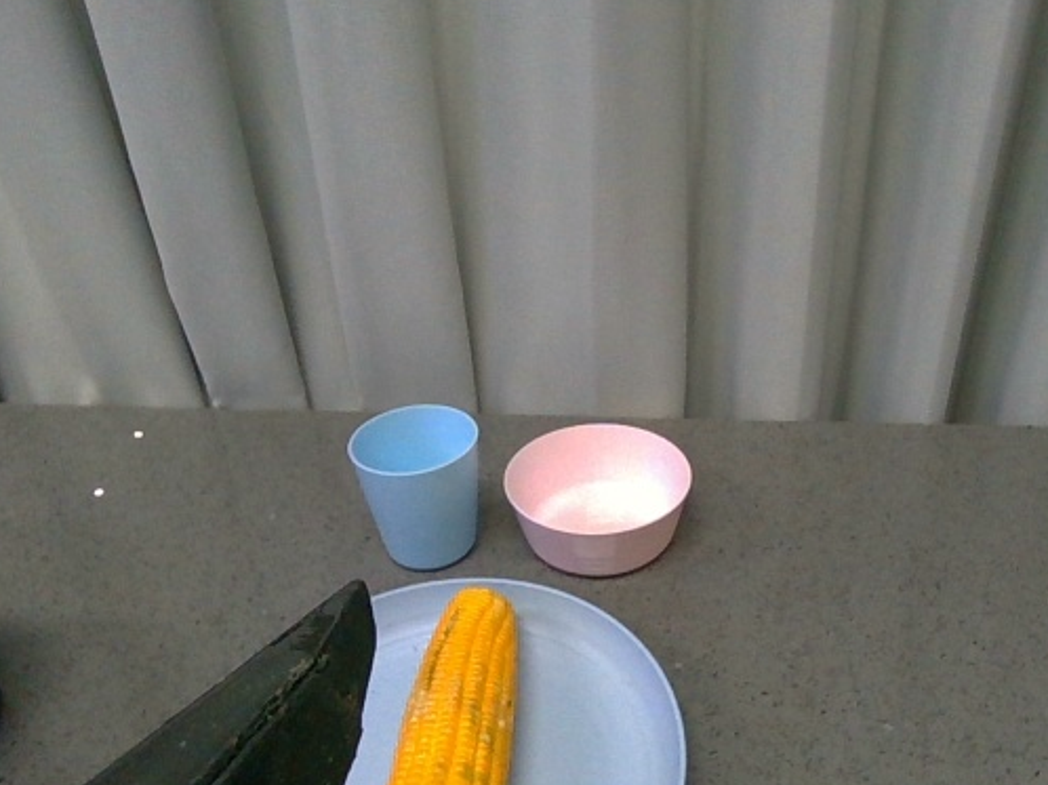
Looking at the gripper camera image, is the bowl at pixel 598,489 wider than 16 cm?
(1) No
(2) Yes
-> (1)
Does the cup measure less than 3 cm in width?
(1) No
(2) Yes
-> (1)
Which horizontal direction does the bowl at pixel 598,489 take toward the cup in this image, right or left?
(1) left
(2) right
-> (1)
